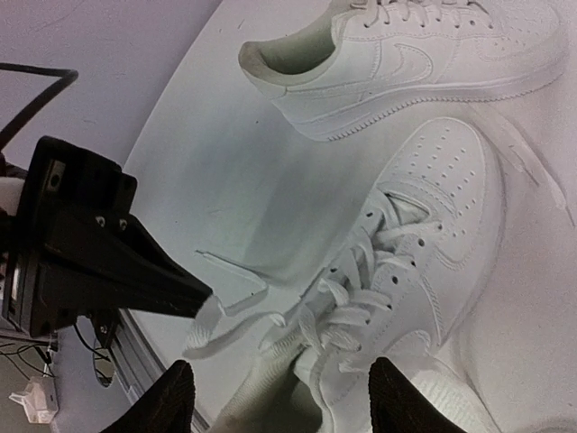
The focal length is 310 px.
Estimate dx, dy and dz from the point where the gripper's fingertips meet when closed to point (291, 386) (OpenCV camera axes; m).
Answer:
(0.004, 0.055, 0.083)

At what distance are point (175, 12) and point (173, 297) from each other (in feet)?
2.190

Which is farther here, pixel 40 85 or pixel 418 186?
pixel 40 85

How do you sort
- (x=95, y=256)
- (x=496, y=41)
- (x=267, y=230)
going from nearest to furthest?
(x=95, y=256) → (x=496, y=41) → (x=267, y=230)

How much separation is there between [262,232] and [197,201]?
0.416ft

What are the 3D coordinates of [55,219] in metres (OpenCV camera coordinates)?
(-0.097, 0.001, 0.109)

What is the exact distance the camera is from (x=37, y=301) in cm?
11.1

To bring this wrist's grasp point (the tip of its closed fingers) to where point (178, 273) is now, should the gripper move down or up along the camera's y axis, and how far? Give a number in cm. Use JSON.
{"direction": "up", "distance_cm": 2.5}

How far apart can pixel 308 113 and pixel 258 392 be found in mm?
217

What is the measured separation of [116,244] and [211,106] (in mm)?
376

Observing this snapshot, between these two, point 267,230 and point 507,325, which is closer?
point 507,325

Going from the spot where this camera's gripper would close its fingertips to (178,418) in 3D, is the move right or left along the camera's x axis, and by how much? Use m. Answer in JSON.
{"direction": "left", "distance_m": 0.034}

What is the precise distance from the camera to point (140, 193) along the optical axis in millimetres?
509

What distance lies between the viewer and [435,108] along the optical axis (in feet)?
0.787

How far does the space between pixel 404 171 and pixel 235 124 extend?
10.84 inches

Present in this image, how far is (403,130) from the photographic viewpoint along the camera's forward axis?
0.254 meters

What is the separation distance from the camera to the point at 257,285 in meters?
0.300

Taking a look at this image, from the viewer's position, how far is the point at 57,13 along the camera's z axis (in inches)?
15.50

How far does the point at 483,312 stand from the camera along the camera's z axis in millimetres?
178

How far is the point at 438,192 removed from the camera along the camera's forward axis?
0.528ft

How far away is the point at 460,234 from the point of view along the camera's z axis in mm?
157

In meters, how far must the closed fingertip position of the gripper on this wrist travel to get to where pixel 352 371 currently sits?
0.049

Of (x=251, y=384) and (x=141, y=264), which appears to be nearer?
(x=141, y=264)

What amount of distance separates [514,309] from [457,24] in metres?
0.200

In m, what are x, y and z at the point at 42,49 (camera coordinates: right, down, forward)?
(-0.451, -0.318, 0.404)

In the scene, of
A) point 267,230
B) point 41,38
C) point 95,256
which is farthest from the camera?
point 41,38

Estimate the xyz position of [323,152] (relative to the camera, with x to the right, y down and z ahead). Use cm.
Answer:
(4.1, -6.4, 30.0)
